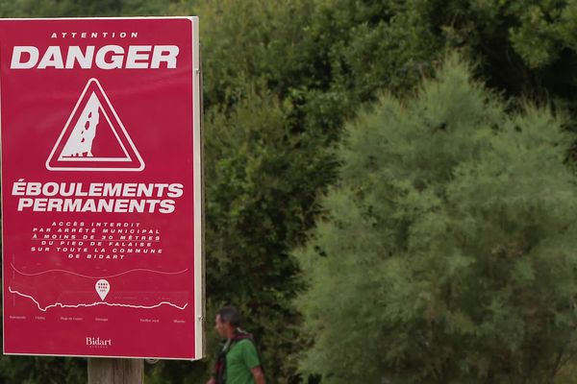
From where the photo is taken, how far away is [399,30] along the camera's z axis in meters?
30.5

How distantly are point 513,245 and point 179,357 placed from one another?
14.7 meters

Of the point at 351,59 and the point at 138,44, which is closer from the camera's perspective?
the point at 138,44

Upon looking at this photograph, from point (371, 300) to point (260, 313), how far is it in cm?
782

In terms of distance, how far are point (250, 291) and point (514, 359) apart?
8477mm

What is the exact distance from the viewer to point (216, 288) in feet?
105

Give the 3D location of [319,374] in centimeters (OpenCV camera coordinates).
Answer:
(38, 222, 2728)

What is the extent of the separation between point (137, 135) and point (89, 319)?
80 centimetres

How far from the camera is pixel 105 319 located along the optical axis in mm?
9197

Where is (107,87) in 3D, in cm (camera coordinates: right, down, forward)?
(-73, -42, 909)

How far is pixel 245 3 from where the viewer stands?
113 feet

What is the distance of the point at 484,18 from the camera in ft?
97.9

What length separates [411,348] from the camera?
2412 cm

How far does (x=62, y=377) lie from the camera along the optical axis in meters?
33.5

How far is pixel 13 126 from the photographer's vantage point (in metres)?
9.26

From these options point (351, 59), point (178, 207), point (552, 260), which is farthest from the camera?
point (351, 59)

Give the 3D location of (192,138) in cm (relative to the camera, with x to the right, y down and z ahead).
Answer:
(-38, -21, 894)

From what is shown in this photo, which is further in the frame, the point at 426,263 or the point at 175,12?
the point at 175,12

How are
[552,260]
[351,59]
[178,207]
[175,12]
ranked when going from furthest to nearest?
[175,12]
[351,59]
[552,260]
[178,207]

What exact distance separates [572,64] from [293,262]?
4625 millimetres

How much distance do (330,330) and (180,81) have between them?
15774mm

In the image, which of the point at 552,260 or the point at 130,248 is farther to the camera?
the point at 552,260

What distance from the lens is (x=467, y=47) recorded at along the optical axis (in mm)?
29942
